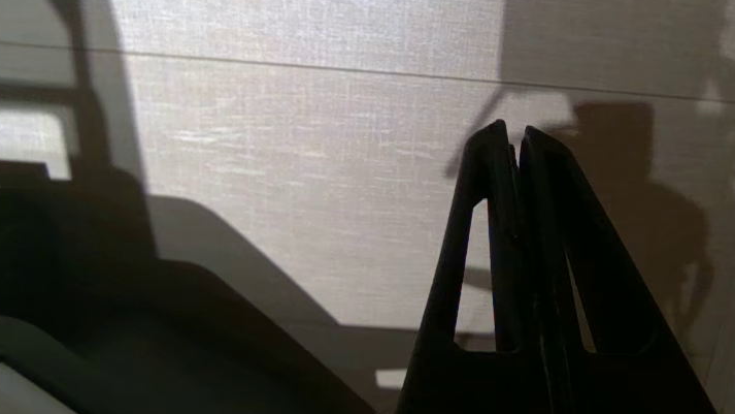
Estimate the true distance between pixel (236,262) and pixel (712,337). I need it in m.
0.352 m
Find the depth of pixel (237,341). I need it in m.
0.534 m
Estimate depth: pixel (137,246). I need it in m.
0.512 m
distance from camera to pixel (236,262)? I need it in m.
0.505 m
What's the distance from my viewpoint to pixel (712,337)? I need it in m.
0.470 m
